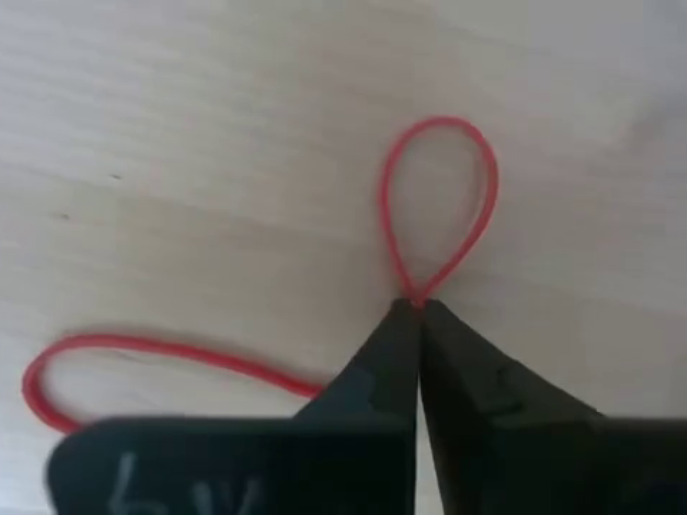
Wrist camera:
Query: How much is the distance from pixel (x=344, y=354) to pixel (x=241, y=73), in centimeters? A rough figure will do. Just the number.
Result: 5
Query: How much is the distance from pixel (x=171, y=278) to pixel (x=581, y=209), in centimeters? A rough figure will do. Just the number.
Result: 8
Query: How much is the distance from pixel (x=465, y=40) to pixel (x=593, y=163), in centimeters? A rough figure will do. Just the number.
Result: 3
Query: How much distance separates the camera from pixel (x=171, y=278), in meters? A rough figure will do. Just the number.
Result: 0.09
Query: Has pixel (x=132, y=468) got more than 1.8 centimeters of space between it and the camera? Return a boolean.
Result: True
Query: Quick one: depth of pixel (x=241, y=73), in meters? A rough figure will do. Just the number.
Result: 0.07
